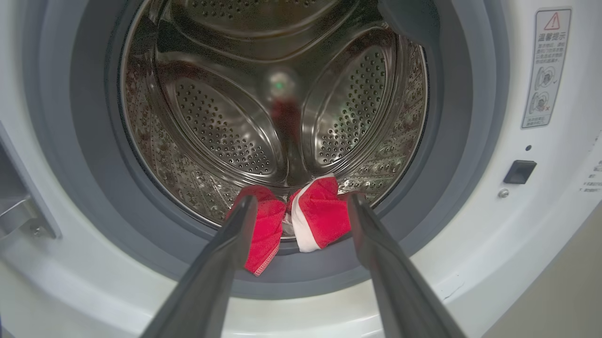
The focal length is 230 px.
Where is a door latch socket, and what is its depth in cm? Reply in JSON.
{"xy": [518, 171], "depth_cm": 18.8}
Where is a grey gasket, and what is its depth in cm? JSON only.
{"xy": [423, 234], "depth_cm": 21.5}
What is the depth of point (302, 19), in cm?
40.5
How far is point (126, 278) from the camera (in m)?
0.215
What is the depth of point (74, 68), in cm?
12.8
